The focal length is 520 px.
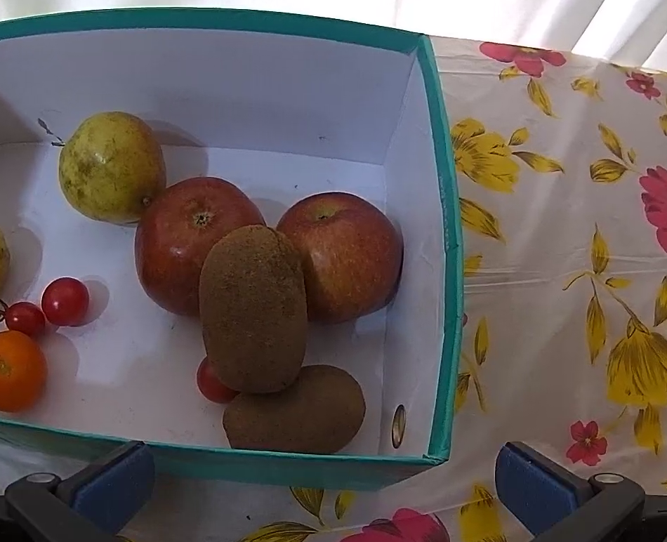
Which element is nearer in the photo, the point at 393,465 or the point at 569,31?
the point at 393,465

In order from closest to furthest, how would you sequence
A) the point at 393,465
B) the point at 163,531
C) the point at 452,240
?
the point at 393,465 → the point at 452,240 → the point at 163,531

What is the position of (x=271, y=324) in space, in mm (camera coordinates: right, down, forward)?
(-25, 21, 210)

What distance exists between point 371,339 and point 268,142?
142 mm

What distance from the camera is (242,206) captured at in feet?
0.822

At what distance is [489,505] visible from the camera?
0.247m

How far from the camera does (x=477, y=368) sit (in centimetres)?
28.3

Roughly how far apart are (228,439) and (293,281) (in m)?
0.083

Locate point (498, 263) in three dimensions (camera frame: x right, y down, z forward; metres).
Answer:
(0.103, -0.006, 0.317)

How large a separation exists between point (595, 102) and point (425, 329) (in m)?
0.332

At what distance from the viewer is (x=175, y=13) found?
24.0cm

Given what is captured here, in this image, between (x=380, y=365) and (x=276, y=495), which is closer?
(x=276, y=495)

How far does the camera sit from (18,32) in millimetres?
237

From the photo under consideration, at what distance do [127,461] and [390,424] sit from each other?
15.6 cm

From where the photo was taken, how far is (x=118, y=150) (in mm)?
259

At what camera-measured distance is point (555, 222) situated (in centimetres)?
33.7

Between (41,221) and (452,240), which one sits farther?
(41,221)

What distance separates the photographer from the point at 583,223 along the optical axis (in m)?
0.341

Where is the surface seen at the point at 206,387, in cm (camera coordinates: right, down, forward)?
(-6.2, 5.6, 24.6)

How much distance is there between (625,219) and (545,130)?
9.4cm

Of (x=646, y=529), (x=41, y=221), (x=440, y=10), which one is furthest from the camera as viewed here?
(x=440, y=10)

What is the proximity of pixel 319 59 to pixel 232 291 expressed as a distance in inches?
5.43

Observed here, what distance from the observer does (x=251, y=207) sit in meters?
0.255
